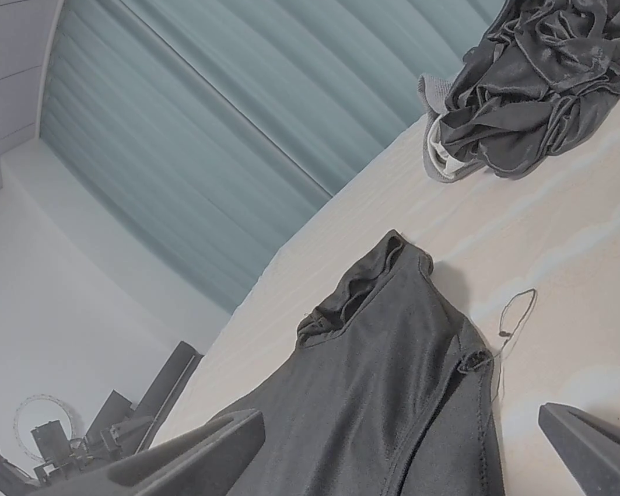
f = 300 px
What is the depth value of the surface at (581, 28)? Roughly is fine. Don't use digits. Seventeen centimetres
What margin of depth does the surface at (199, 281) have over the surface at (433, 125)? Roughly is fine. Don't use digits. Two hundred thirty-four centimetres
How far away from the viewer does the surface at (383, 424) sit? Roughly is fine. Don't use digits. Fifteen centimetres
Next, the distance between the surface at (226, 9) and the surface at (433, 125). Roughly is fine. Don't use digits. One hundred sixty-five centimetres
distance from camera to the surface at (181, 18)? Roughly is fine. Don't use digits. One hundred forty-eight centimetres
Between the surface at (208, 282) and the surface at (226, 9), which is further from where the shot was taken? The surface at (208, 282)
